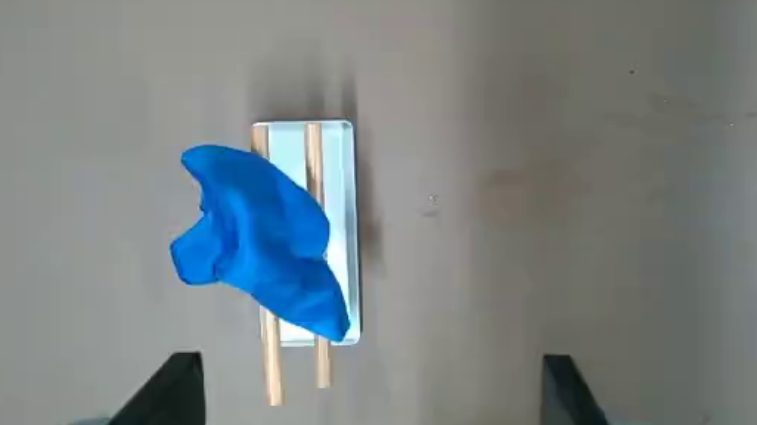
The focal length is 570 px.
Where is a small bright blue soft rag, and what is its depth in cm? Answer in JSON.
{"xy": [258, 239], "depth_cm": 43.0}
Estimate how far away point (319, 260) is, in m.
0.477
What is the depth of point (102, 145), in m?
0.597
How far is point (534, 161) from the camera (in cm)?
60.3
